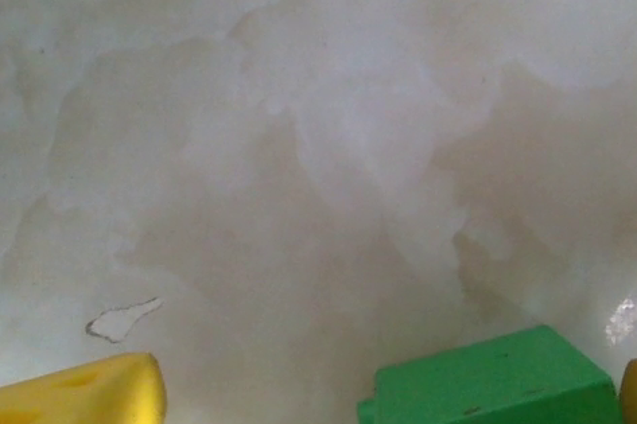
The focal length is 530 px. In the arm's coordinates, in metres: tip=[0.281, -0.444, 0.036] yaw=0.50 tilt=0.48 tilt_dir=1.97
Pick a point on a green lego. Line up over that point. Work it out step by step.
Green lego: pixel (508, 421)
Spot straight below the gripper: (391, 383)
Offset right in the picture ≈ 0.017 m
Offset up in the picture ≈ -0.001 m
Picture right, in the arm's axes = (cos(yaw), sin(yaw)) = (cos(0.50), sin(0.50)) = (0.878, 0.479)
Picture up, in the arm's axes = (-sin(yaw), cos(yaw)) = (-0.479, 0.878)
Move = offset right · picture right + offset up · picture up = 0.017 · (0.878, 0.479) + (-0.001) · (-0.479, 0.878) = (0.015, 0.007) m
Goal = tip + move = (0.281, -0.444) + (0.015, 0.007) = (0.296, -0.437) m
Length of the move = √(0.015² + 0.007²) = 0.017 m
Already lined up (within 0.02 m)? 0.017 < 0.02, so yes
